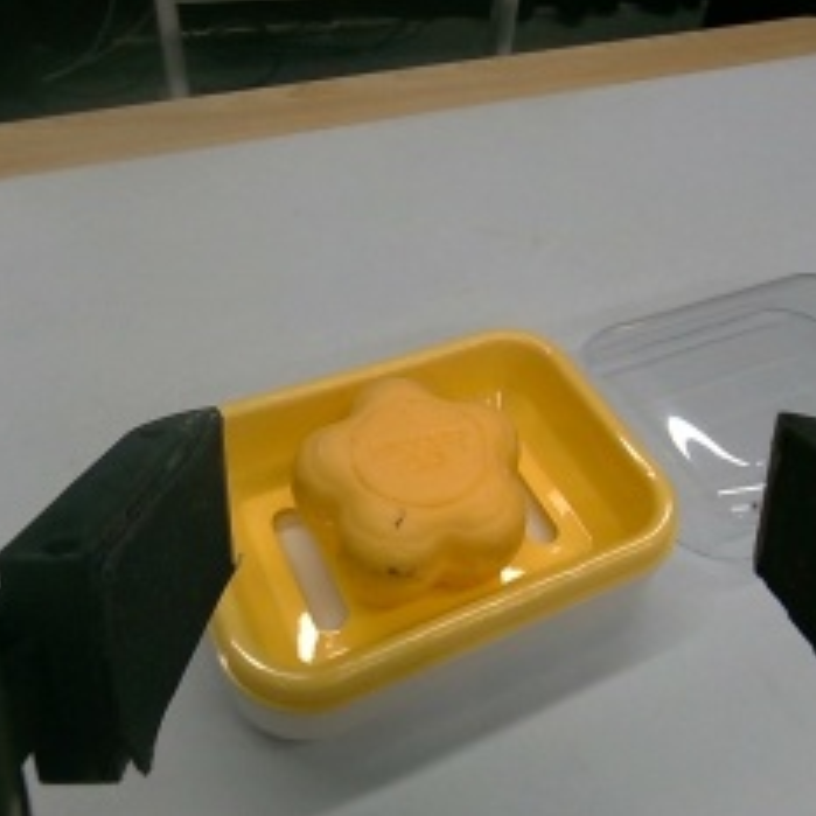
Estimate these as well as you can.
Report the depth value at the yellow soap dish.
Around 230 mm.
I need the width of the flower-shaped orange soap.
I'd say 61 mm.
Distance of the flower-shaped orange soap from the lens?
Roughly 196 mm from the viewpoint.
